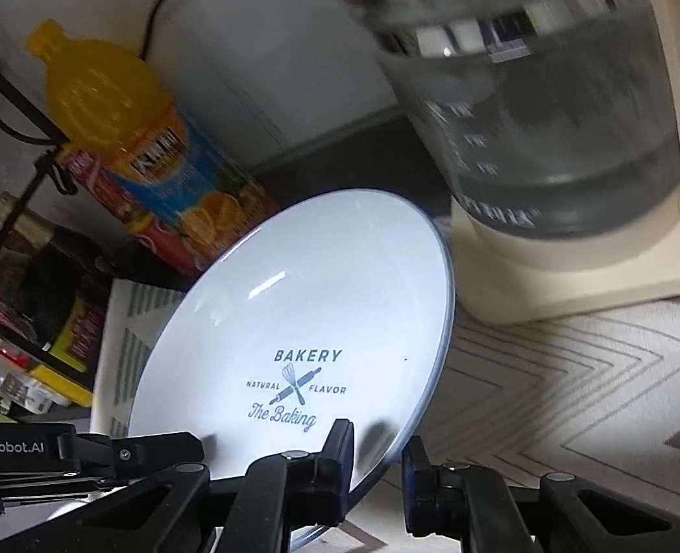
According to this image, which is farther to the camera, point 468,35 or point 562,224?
point 562,224

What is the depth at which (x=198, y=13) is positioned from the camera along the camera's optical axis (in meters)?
0.33

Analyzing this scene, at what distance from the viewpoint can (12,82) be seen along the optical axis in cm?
36.8

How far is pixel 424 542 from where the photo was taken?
21.5 cm

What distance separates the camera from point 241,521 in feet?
0.23

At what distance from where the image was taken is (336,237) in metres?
0.21

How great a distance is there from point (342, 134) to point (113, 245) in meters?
0.28

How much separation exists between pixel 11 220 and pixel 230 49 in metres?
0.24

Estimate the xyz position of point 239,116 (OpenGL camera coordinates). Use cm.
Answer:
(-9.2, 14.4, -41.3)

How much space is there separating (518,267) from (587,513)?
0.20 m

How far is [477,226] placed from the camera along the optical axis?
0.26 metres

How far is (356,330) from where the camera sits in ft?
0.60

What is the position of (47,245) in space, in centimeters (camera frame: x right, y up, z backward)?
(-29.3, 3.7, -42.0)

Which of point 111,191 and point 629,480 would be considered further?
point 111,191

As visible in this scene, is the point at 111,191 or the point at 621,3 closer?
the point at 621,3

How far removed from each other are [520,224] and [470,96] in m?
0.07

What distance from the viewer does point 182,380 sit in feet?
0.71
